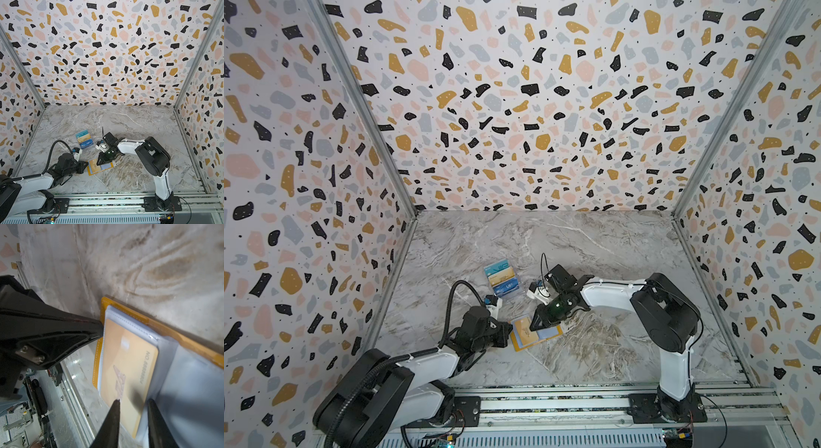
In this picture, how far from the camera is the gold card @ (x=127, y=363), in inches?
3.7 in
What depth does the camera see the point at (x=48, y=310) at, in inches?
4.6 in
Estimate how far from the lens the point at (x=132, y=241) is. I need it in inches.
3.4 in
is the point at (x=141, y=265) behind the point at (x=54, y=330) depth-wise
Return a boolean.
False
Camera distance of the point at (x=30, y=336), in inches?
4.3 in
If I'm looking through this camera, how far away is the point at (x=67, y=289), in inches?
7.4 in
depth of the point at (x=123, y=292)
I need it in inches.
4.0 in
